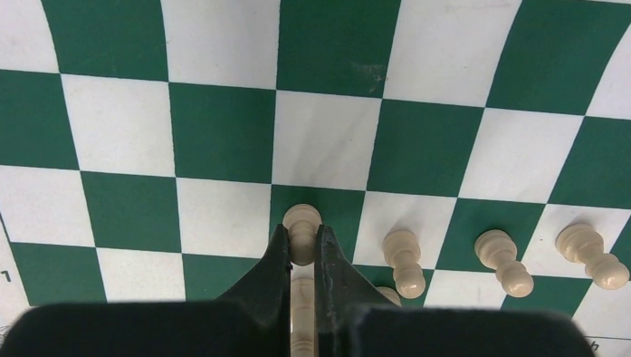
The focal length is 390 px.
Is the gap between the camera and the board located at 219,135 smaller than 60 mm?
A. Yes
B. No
B.
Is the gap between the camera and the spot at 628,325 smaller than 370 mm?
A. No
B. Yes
B.
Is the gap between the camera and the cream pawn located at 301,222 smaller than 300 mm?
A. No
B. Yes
B.
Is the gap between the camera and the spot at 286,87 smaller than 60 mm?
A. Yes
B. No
B.
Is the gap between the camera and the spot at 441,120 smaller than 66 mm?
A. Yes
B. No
B.
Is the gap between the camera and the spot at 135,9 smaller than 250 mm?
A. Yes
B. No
A.
